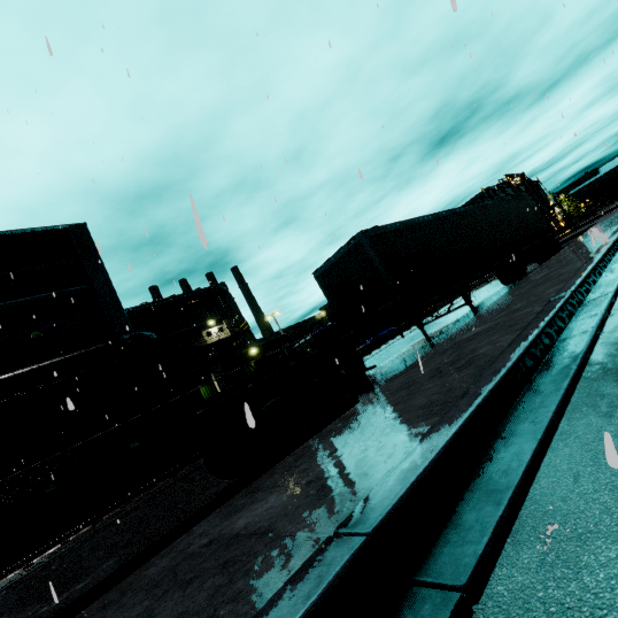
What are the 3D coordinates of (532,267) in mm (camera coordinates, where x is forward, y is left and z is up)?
(24119, -14387, 2757)

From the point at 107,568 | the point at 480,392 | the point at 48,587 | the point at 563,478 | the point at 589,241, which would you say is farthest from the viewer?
the point at 589,241

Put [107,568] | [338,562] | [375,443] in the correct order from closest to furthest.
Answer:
[338,562]
[375,443]
[107,568]

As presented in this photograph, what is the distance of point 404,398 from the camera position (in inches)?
178

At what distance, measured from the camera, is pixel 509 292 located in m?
10.3

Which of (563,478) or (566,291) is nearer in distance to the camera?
(563,478)

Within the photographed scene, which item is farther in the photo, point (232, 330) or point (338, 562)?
point (232, 330)

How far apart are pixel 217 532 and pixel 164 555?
666 mm

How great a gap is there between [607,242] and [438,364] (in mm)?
6584

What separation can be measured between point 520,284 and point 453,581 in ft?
35.7

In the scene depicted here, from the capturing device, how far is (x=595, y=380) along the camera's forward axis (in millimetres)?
2906

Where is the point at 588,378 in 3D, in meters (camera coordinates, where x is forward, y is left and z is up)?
(3.01, -2.20, -0.54)

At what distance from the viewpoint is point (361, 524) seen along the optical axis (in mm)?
2007

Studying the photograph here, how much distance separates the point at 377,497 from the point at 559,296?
15.1 feet

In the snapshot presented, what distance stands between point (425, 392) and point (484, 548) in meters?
2.56

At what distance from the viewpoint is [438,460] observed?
2.35m

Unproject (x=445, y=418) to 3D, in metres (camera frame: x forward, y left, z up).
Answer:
(2.91, -1.04, -0.84)

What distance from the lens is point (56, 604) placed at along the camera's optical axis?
6.04m

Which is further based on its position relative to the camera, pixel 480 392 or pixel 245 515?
pixel 245 515

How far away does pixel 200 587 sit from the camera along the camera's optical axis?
2.40 m

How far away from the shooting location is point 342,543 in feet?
6.28

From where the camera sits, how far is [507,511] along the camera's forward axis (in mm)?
1898

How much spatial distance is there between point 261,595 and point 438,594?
0.87 m
